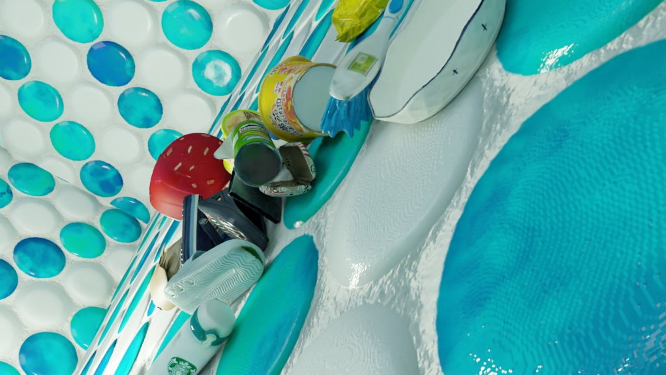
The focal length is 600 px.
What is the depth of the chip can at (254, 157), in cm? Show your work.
Edge pixels: (257, 121), (257, 187)
Physical span parallel to the image plane ~ 10.6 cm
Span in the image = 187 - 121 = 66 px
Depth = focal length * physical span / span in the image = 600 * 10.6 / 66 = 96.4 cm
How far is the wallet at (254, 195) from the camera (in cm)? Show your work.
Edge pixels: (229, 182), (282, 213)
Physical span parallel to the image plane ~ 10.2 cm
Span in the image = sqrt((282 - 229)**2 + (213 - 182)**2) = 61 px
Depth = focal length * physical span / span in the image = 600 * 10.2 / 61 = 100.3 cm
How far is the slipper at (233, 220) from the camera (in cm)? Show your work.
Edge pixels: (201, 199), (265, 250)
Physical span parallel to the image plane ~ 14.0 cm
Span in the image = sqrt((265 - 201)**2 + (250 - 199)**2) = 82 px
Depth = focal length * physical span / span in the image = 600 * 14.0 / 82 = 102.4 cm
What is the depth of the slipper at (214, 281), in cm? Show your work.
Edge pixels: (169, 301), (264, 253)
Physical span parallel to the image plane ~ 17.0 cm
Span in the image = sqrt((264 - 169)**2 + (301 - 253)**2) = 106 px
Depth = focal length * physical span / span in the image = 600 * 17.0 / 106 = 96.2 cm
